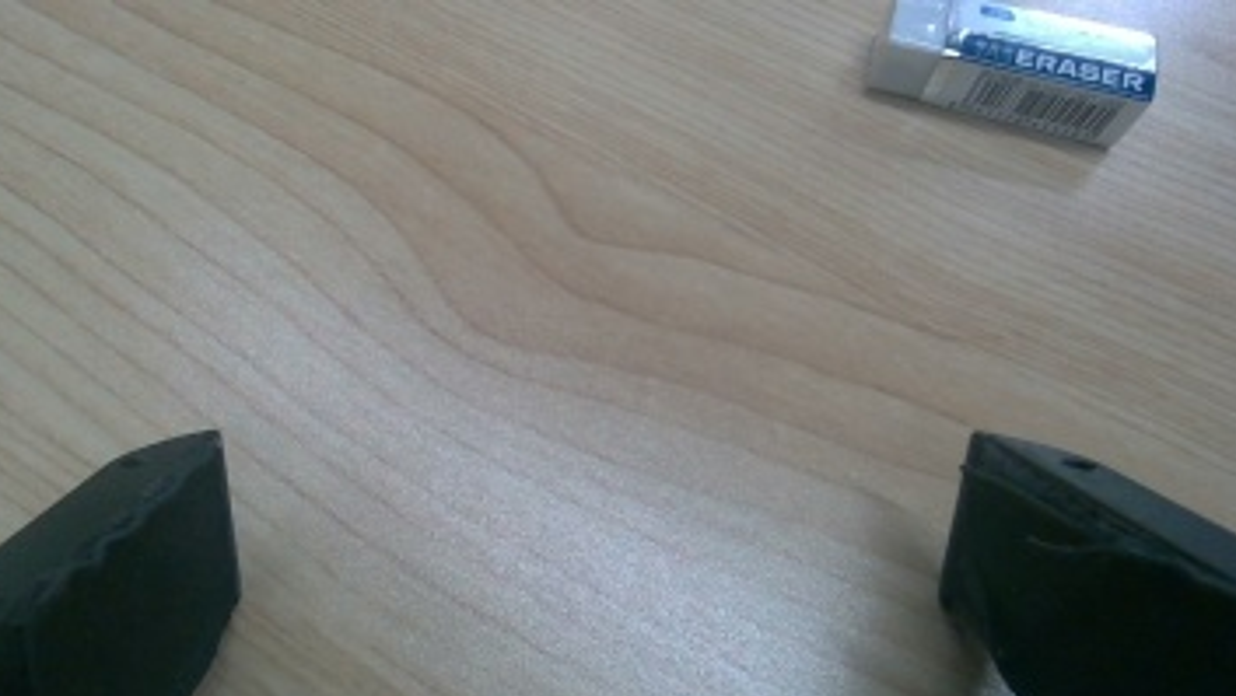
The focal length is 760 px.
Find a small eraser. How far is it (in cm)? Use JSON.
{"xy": [1038, 71], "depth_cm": 12.7}
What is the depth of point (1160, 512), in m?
0.068
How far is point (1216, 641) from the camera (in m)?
0.059
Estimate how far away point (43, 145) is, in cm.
13.4
